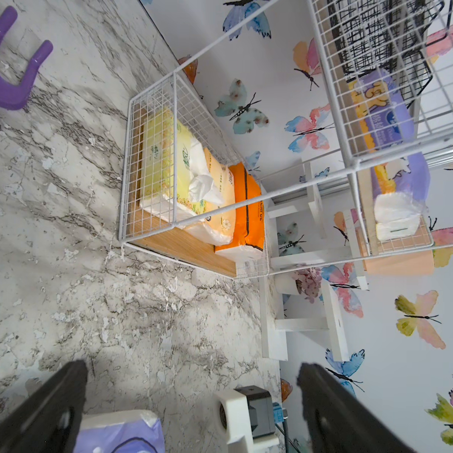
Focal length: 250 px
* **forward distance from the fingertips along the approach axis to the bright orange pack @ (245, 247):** 0.314 m
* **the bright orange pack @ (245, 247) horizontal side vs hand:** Right
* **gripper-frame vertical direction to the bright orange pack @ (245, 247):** Down
